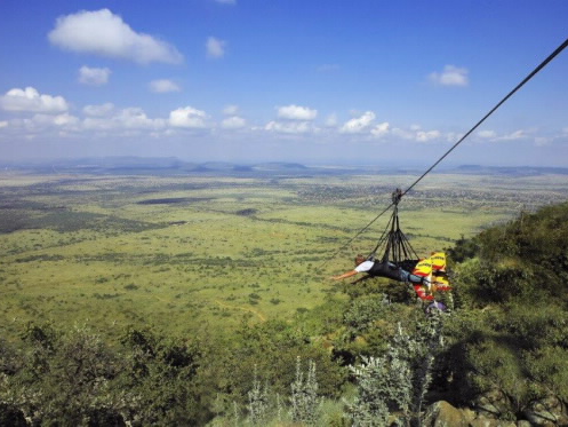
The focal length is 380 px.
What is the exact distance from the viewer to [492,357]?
1175cm

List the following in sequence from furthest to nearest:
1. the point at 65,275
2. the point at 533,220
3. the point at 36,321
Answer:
1. the point at 65,275
2. the point at 36,321
3. the point at 533,220

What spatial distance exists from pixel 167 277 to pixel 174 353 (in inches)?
1799

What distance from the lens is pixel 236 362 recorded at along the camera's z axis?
881 inches

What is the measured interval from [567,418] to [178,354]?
21099 millimetres

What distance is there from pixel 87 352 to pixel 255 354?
934 cm

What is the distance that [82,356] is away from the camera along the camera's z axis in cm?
1929

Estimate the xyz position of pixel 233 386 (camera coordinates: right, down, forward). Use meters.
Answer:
(-2.74, 9.44, 20.56)

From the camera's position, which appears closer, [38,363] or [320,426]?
[320,426]

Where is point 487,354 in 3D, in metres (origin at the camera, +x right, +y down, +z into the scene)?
(6.55, 4.53, 11.91)

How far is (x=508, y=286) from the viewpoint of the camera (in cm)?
2069

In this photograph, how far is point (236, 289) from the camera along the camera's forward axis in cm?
6037

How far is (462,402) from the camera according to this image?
12876mm

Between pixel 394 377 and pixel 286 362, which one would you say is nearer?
pixel 394 377

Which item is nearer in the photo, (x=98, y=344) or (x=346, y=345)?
(x=98, y=344)

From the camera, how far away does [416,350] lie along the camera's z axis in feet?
42.0

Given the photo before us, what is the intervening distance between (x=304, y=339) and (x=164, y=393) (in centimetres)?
1080

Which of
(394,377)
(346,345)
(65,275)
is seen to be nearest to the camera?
(394,377)

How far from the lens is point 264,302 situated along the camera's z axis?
53.2m

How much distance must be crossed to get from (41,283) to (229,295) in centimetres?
3265

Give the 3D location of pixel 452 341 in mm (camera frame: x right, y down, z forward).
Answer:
(6645, 5068, 14655)

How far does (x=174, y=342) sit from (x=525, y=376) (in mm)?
21157

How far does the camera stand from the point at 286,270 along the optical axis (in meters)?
71.4
